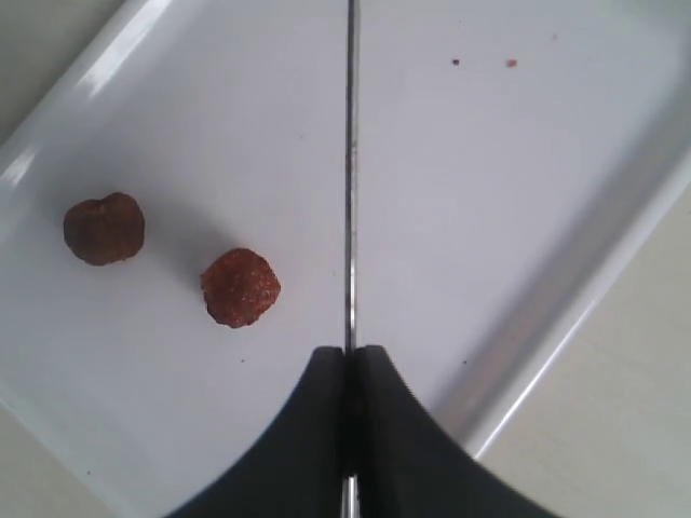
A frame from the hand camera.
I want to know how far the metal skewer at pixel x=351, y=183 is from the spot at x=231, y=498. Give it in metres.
0.134 m
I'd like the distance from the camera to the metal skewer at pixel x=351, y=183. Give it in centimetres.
18.7 cm
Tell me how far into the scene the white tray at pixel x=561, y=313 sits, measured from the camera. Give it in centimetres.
17.2 cm
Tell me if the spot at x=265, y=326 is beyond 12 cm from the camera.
yes
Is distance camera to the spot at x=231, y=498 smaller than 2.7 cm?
no
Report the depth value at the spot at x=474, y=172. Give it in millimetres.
186 mm
